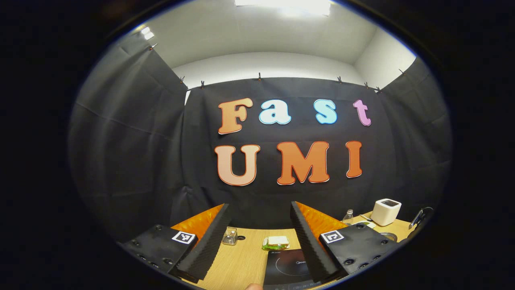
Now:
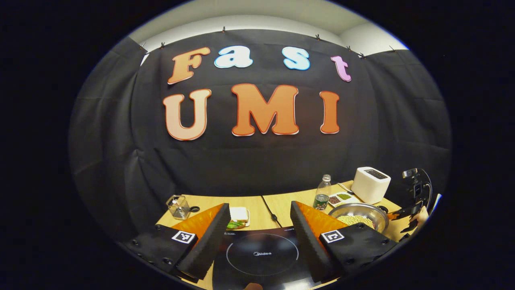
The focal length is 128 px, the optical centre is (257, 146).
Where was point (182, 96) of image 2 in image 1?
[233, 148]
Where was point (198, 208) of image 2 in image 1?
[243, 237]
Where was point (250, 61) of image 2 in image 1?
[289, 118]
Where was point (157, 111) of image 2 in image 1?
[207, 156]
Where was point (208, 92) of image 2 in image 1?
[257, 147]
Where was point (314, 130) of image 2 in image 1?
[341, 176]
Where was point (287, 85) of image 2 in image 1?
[320, 141]
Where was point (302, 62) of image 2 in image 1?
[330, 115]
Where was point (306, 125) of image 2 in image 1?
[335, 173]
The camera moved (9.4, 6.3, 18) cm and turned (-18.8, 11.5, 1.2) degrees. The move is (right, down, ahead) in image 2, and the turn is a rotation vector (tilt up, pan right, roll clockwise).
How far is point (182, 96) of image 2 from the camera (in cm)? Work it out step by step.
In image 1: (233, 148)
Lens distortion: too large to triangulate
Estimated depth: about 60.1 cm
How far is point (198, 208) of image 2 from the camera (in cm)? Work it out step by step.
In image 1: (243, 237)
Lens distortion: too large to triangulate
Estimated depth: about 48.6 cm
